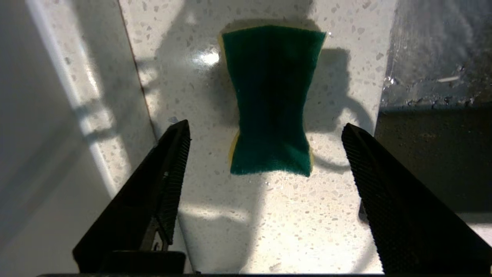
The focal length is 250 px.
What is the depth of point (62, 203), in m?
0.127
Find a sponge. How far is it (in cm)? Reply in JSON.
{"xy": [272, 52], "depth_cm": 14.5}
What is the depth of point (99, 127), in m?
0.143
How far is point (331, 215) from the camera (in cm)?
23.0
